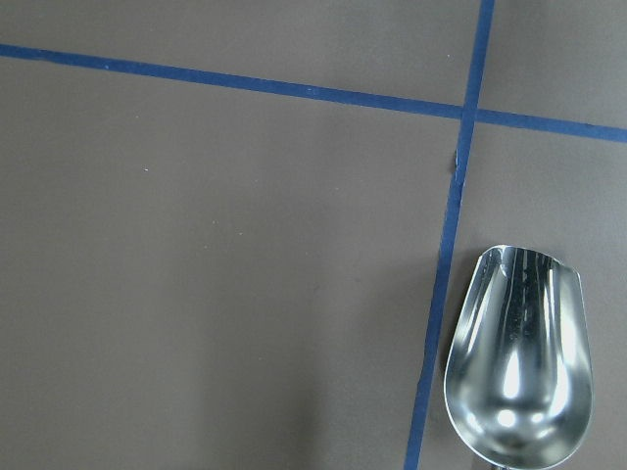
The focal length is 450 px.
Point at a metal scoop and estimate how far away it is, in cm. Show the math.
Pixel: (519, 367)
Endpoints: (448, 357), (590, 357)
Apparent span = 590 − 448 = 142 px
Real span ≈ 9.8 cm
Distance = focal length × real span / apparent span = 450 × 9.8 / 142 = 31.1 cm
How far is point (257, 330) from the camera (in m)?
0.35
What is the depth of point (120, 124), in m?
0.36
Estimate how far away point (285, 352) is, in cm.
34.9
